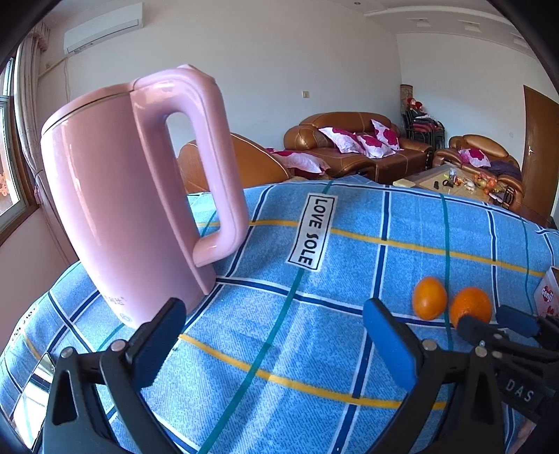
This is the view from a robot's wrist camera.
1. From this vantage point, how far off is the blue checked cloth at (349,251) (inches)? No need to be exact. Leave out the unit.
8
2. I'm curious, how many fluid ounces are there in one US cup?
8 US fluid ounces
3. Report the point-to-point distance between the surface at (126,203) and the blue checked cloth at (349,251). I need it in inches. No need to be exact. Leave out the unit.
8
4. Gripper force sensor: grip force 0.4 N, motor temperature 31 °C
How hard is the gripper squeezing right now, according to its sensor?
0.4 N
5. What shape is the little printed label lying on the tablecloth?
It is a rectangle.
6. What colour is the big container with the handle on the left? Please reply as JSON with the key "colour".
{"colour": "pink"}
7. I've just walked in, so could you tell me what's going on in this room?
A robot gripper is reaching over a table covered with a blue checked cloth, where a large pink container with a handle stands beside a small printed label and two orange fruits. Behind the table is a sitting area with brown leather seats and pink and white cushions. There's a window on the left and an air conditioner high on the wall.
